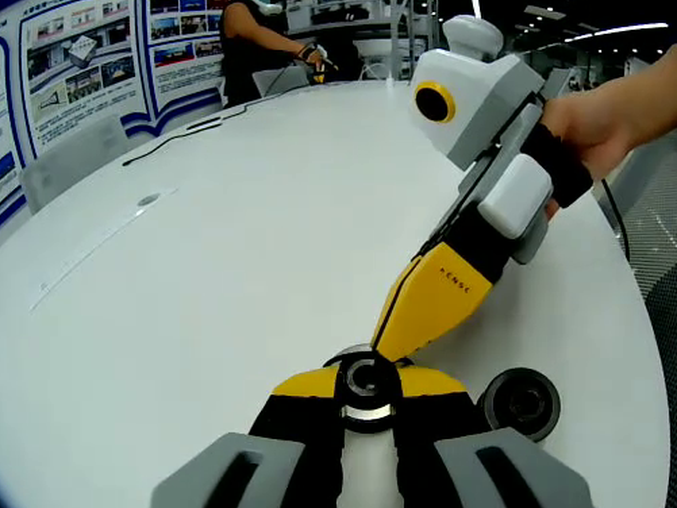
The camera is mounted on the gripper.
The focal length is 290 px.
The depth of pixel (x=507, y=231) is 9.1 cm.
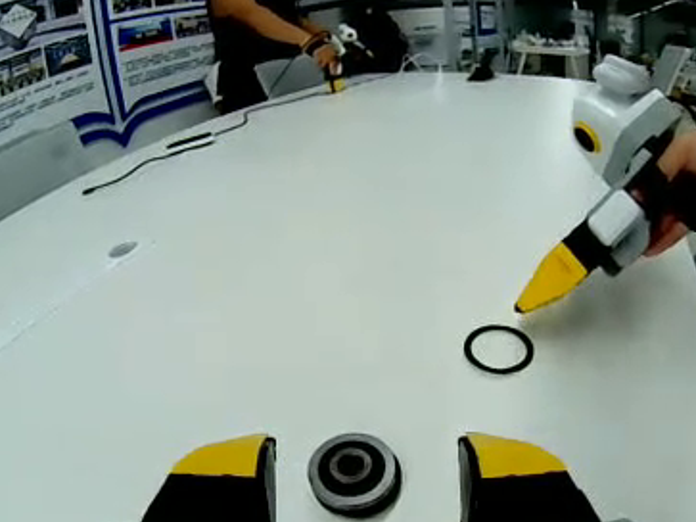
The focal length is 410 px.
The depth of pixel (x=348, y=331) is 28.2 cm.
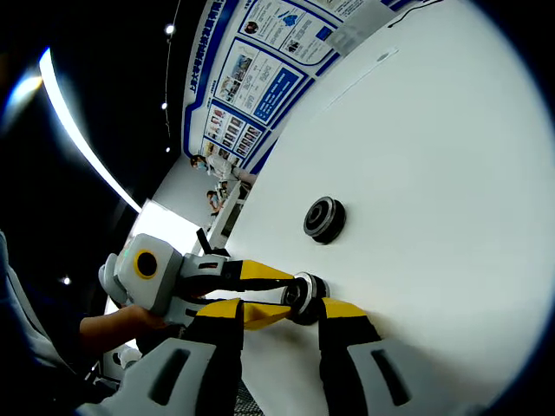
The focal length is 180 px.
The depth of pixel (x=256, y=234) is 38.2 cm.
